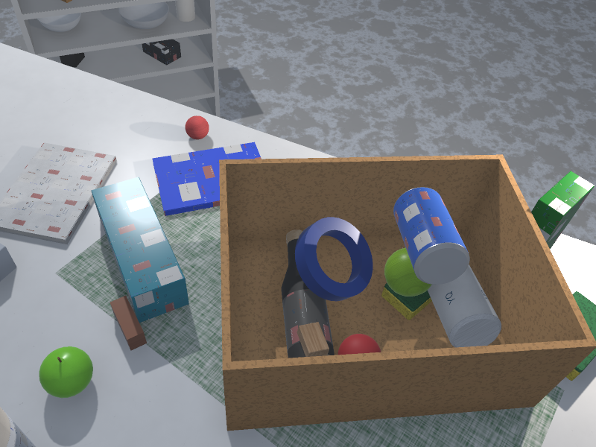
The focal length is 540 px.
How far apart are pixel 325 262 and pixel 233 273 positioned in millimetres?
142

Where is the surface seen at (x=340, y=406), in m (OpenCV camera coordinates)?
(0.051, 0.216, 0.642)

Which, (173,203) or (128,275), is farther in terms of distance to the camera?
(173,203)

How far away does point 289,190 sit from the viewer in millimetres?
774

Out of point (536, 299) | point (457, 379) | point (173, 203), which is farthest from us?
point (173, 203)

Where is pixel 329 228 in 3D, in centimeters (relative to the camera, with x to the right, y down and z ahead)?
(4.4, 0.7, 75.1)

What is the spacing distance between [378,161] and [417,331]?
0.809 ft

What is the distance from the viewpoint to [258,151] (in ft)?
3.19

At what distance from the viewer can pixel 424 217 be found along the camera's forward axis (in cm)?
66.5

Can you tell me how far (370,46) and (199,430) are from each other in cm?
242.5

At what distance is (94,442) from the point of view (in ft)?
2.12

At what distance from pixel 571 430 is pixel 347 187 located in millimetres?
431

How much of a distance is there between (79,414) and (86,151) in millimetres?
463

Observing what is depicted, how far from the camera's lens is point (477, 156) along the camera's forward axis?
30.25 inches

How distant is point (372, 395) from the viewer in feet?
2.05

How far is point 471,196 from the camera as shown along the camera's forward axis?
2.709ft

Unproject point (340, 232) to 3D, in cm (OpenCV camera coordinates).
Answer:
(5.9, 1.2, 76.2)

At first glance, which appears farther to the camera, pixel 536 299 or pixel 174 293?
pixel 174 293

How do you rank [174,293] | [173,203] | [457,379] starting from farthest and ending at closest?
[173,203] → [174,293] → [457,379]

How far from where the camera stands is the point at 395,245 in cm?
86.9

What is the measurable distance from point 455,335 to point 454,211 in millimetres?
245

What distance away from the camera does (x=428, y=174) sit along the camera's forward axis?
77.9 centimetres
